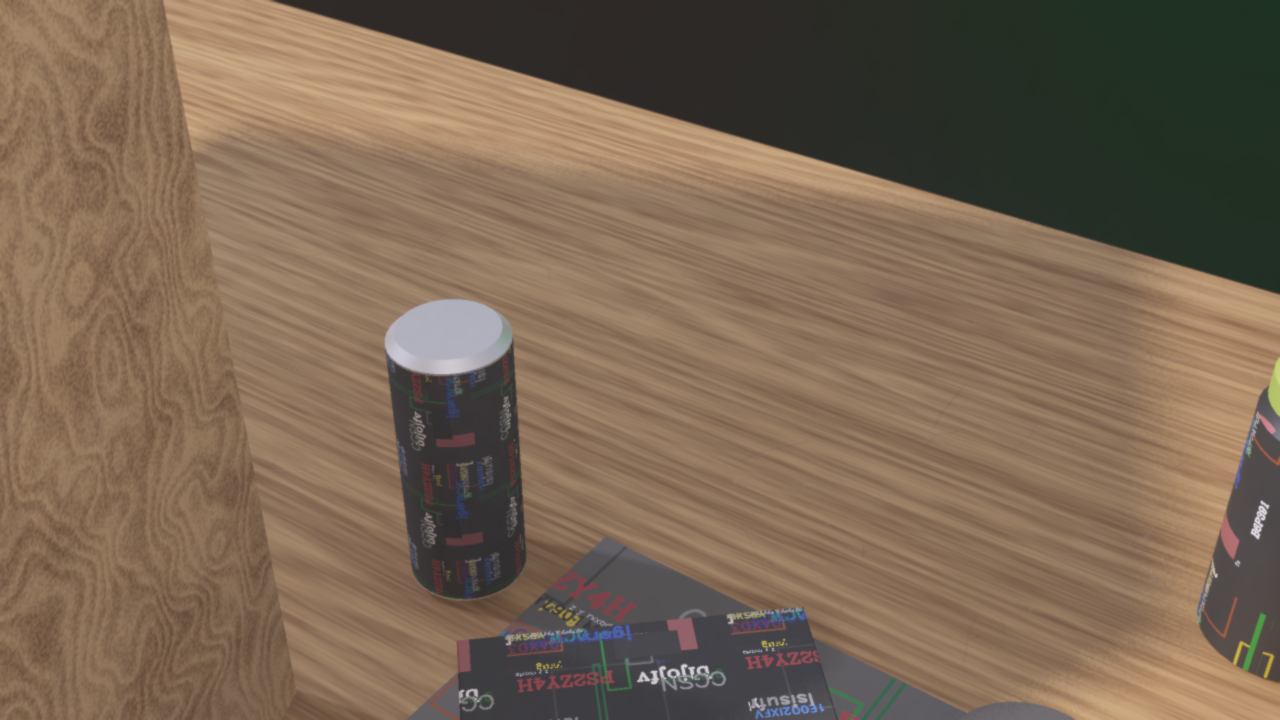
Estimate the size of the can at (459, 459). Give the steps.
Actual span ≈ 13.8 cm
Edge pixels: (445, 300), (472, 599)
Span in the image = √((472 − 445)² + (599 − 300)²) = 300 px
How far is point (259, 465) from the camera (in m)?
0.766
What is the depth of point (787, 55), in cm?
287.5
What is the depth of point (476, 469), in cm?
64.0
